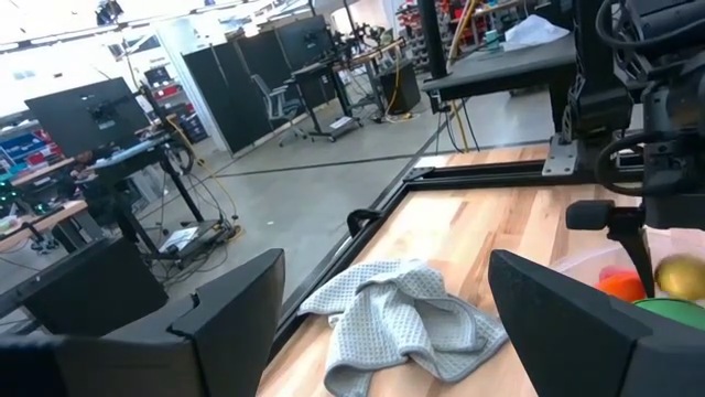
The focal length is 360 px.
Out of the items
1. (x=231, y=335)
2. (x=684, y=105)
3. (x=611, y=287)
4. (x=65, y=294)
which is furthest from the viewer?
(x=65, y=294)

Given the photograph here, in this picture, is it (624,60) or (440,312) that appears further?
(440,312)

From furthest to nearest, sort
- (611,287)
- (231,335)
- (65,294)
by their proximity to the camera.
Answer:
(65,294)
(611,287)
(231,335)

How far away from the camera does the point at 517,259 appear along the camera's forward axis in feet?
0.313

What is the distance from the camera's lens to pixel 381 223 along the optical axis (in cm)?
87.4

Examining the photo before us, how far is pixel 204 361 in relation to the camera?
61mm

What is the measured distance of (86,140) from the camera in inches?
100.36

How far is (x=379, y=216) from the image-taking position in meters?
0.898

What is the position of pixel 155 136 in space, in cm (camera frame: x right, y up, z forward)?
(-171.1, 55.8, 303.0)

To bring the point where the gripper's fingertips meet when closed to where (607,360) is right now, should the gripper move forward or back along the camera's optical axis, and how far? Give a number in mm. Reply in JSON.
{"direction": "back", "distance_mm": 47}

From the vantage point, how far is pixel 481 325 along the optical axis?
0.538m

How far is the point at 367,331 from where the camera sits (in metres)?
0.547

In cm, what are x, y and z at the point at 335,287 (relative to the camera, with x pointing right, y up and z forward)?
(-3.8, -15.9, 66.2)

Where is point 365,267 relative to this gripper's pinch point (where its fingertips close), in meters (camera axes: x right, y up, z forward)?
(0.008, -0.106, 0.572)

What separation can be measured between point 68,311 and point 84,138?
122.9 centimetres

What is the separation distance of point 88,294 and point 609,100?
2.659 meters

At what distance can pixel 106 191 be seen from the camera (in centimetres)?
269.4

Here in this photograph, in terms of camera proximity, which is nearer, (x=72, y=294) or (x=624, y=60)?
(x=624, y=60)

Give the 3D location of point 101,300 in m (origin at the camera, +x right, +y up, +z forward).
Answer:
(-1.574, -0.613, 2.186)

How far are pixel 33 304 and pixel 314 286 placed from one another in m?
2.123

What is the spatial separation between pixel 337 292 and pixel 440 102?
29.46 inches

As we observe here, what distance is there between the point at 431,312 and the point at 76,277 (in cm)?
235.8

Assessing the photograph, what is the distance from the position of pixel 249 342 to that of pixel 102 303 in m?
2.686

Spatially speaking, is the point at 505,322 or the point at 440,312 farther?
the point at 440,312

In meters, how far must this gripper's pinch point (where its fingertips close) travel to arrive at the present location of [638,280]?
0.479

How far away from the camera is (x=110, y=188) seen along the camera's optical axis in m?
2.678

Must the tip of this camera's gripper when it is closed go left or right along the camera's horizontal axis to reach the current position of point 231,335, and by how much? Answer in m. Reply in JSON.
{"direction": "left", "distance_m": 0.035}
